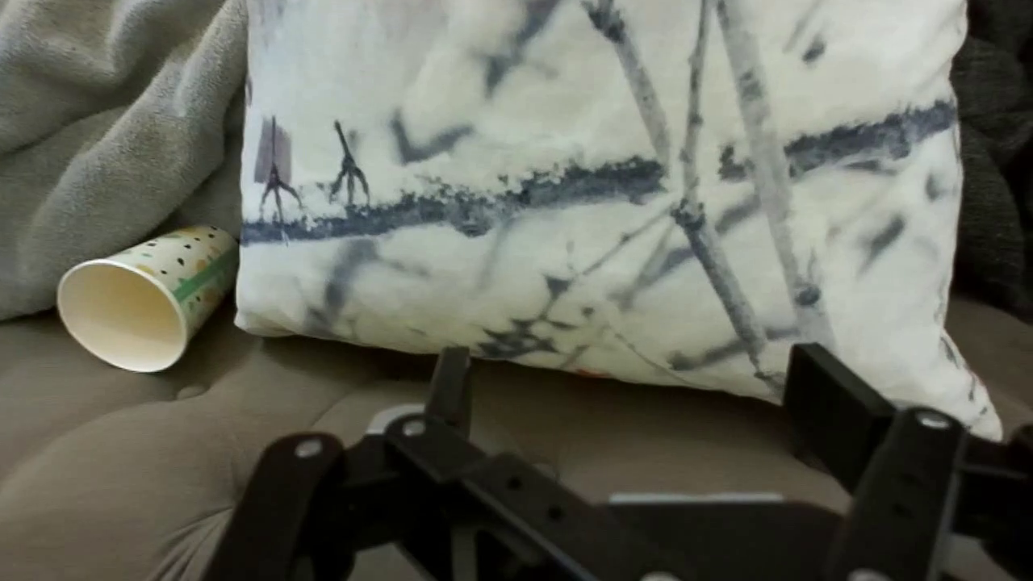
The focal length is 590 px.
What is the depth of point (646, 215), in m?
0.25
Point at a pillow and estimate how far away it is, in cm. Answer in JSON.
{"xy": [625, 190], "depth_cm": 25.4}
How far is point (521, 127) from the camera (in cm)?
26.2
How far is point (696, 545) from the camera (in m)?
0.09
